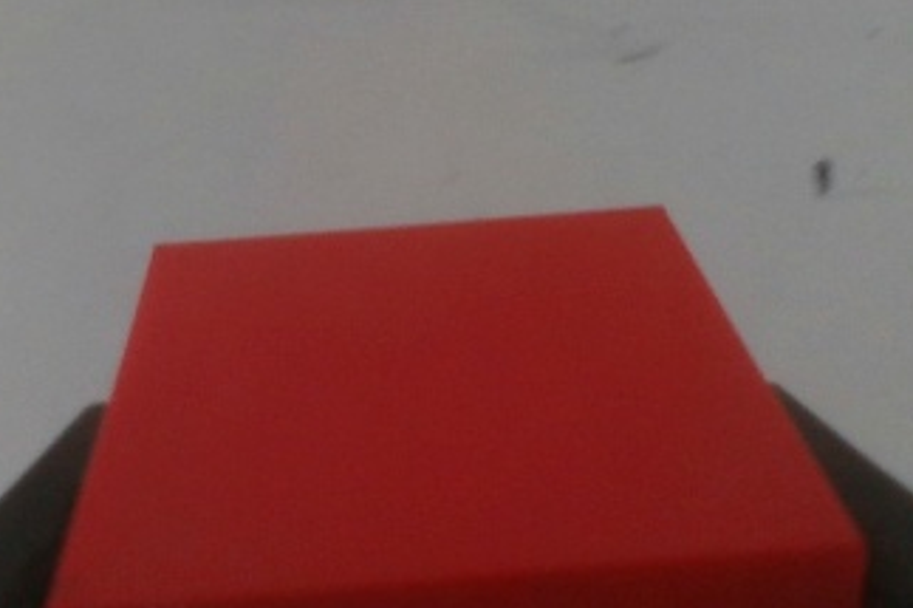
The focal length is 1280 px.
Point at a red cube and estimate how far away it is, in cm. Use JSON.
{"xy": [453, 453], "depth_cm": 9.1}
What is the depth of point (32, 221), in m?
0.189
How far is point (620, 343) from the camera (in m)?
0.109
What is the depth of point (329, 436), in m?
0.095
